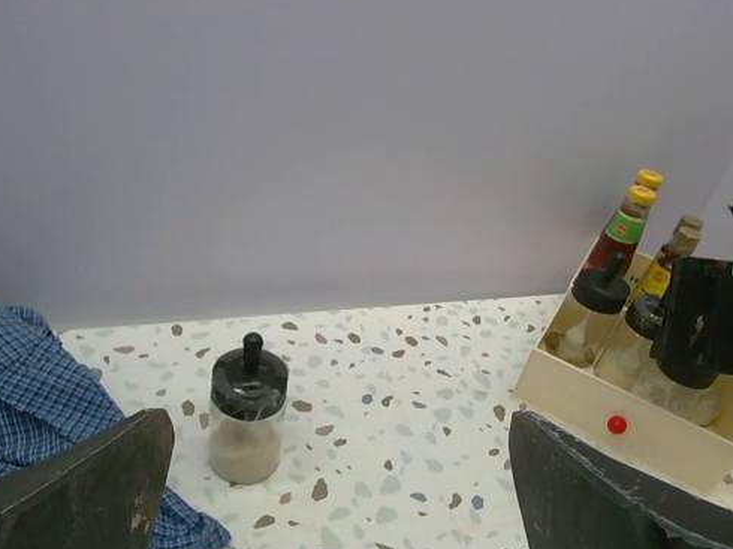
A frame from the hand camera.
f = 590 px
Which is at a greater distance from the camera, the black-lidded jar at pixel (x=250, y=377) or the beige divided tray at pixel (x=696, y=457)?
The beige divided tray

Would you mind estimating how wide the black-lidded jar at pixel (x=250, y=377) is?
5.8 centimeters

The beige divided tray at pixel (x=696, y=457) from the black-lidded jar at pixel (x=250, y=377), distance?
45.4 centimeters

